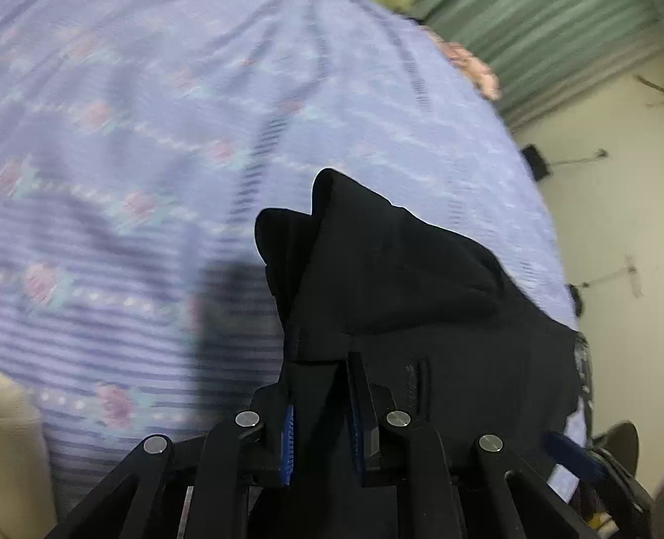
Tell me how far into the scene point (253, 329) sits, measured from the camera. Round it.
=> That's 6 inches.
How much farther into the scene does point (346, 40) lie than point (279, 285)? Round it.
=> Around 7 inches deeper.
How far back from the lens is point (465, 469)? Round it.
=> Looks like 2 inches.
How far is point (186, 194) from where the picture was taken? Round it.
=> The camera is 6 inches from point (186, 194).
